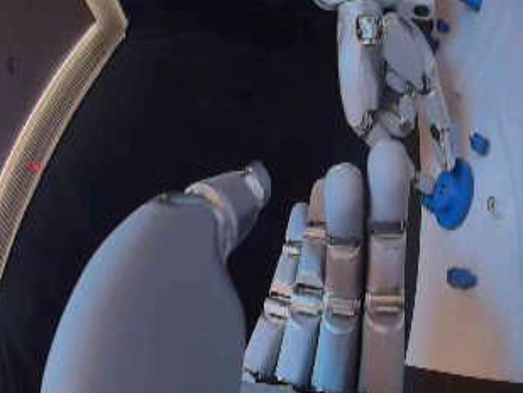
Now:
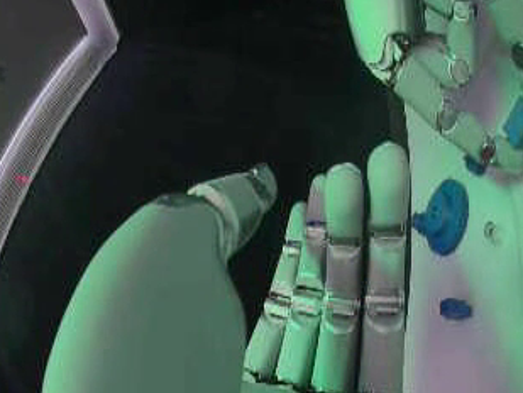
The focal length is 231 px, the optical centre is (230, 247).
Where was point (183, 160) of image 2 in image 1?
[195, 142]
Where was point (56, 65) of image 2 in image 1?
[65, 53]
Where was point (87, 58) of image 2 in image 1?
[96, 44]
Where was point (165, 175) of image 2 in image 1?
[177, 157]
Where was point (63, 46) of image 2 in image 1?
[72, 34]
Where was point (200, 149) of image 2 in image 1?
[212, 132]
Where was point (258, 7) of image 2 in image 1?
out of view
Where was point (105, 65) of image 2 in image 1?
[115, 50]
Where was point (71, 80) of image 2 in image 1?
[81, 67]
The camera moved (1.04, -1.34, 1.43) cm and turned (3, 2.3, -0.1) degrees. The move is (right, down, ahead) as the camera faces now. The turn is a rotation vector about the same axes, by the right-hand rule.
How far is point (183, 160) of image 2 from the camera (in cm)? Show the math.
Match in image 1: (195, 142)
Lens distortion: too large to triangulate
Depth by eye ≈ 87.2 cm
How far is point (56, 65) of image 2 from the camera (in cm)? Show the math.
Match in image 1: (65, 53)
Lens distortion: too large to triangulate
Depth by eye ≈ 90.3 cm
